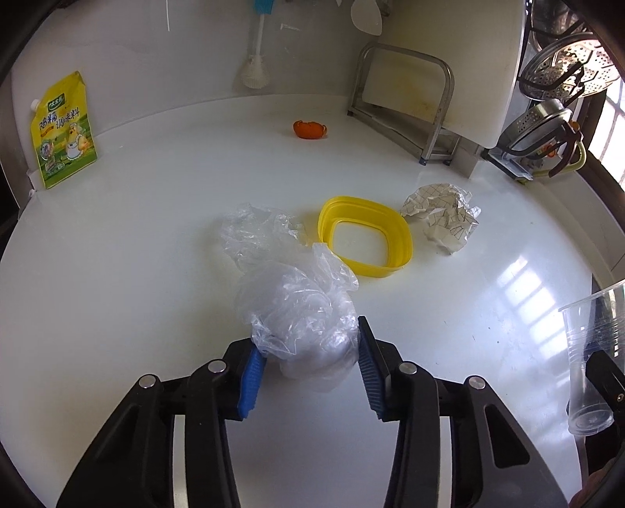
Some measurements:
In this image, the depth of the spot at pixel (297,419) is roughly 0.10 meters.
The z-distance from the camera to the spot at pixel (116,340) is 0.11 meters.
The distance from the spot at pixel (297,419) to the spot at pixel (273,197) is 0.18 meters.
